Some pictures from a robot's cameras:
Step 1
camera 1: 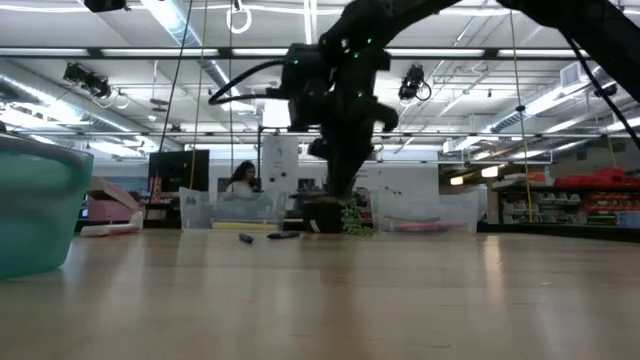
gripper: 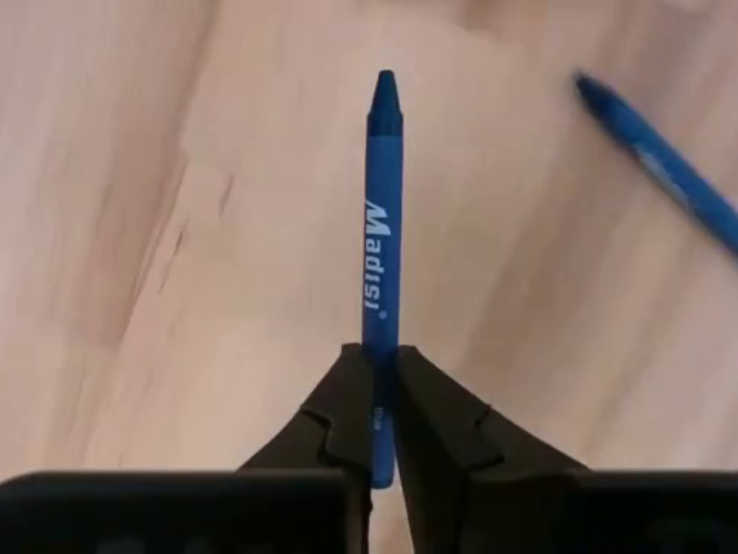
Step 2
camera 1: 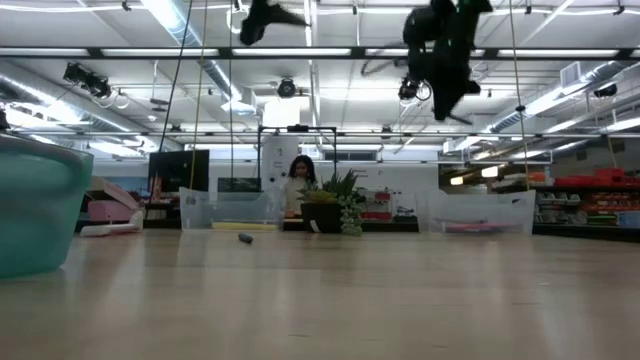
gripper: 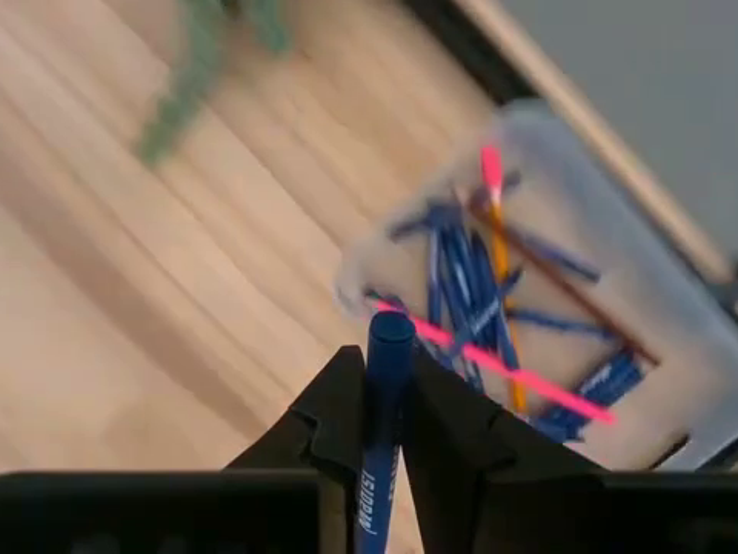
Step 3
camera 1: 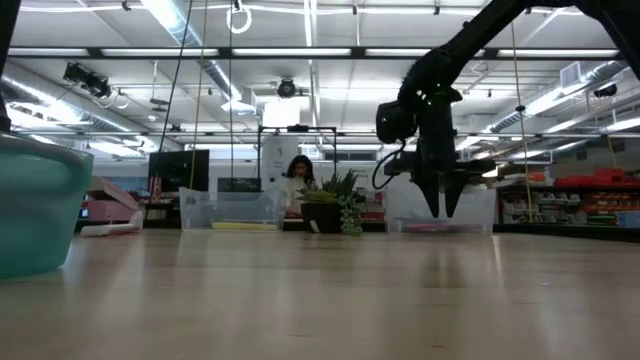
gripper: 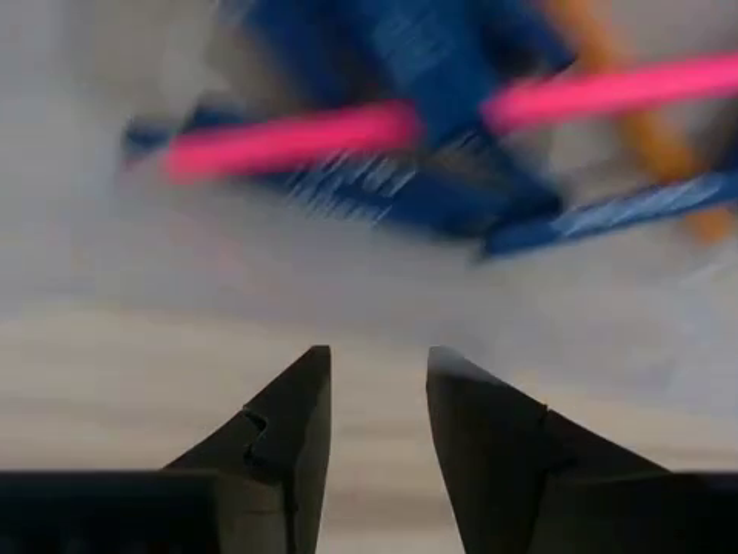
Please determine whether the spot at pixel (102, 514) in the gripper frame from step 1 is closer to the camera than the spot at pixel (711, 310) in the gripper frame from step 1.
Yes.
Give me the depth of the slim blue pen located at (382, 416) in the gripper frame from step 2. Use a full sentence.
Along the camera's viewing axis, the slim blue pen located at (382, 416) in the gripper frame from step 2 is 3.8 inches out.
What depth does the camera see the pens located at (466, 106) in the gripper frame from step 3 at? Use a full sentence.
Looking through the camera, the pens located at (466, 106) in the gripper frame from step 3 is about 4.2 inches away.
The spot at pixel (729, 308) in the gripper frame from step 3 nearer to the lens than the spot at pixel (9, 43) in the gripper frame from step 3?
No.
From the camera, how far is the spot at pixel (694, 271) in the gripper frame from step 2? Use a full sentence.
The spot at pixel (694, 271) in the gripper frame from step 2 has a depth from the camera of 12.7 inches.
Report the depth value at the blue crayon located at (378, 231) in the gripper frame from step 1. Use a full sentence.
The estimated depth of the blue crayon located at (378, 231) in the gripper frame from step 1 from the camera is 3.8 inches.
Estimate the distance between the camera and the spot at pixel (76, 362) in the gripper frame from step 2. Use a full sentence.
The spot at pixel (76, 362) in the gripper frame from step 2 appears at a camera distance of 12.7 inches.
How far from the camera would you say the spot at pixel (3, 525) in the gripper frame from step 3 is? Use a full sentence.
From the lens, the spot at pixel (3, 525) in the gripper frame from step 3 is about 1.3 inches away.
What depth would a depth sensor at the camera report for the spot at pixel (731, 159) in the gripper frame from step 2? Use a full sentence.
The picture puts the spot at pixel (731, 159) in the gripper frame from step 2 at a depth of 13.0 inches.
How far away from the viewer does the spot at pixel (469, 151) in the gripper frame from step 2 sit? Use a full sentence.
Judging by eye, the spot at pixel (469, 151) in the gripper frame from step 2 is 12.8 inches from the camera.
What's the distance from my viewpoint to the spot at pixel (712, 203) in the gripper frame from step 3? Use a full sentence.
The spot at pixel (712, 203) in the gripper frame from step 3 sits 4.9 inches from the camera.
